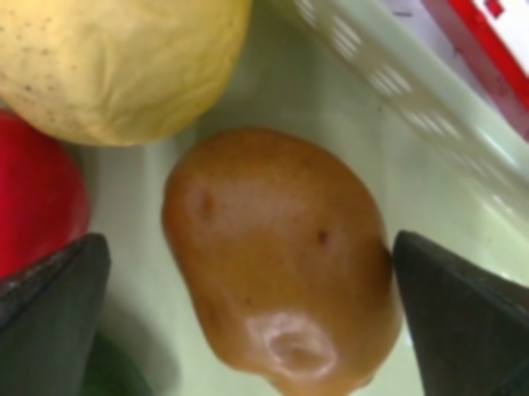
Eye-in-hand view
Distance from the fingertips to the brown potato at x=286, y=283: 0.02 m.
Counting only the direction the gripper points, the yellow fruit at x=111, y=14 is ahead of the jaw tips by 0.02 m.
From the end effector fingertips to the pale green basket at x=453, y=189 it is 0.08 m.
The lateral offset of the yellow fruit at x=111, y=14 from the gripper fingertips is 0.03 m left.
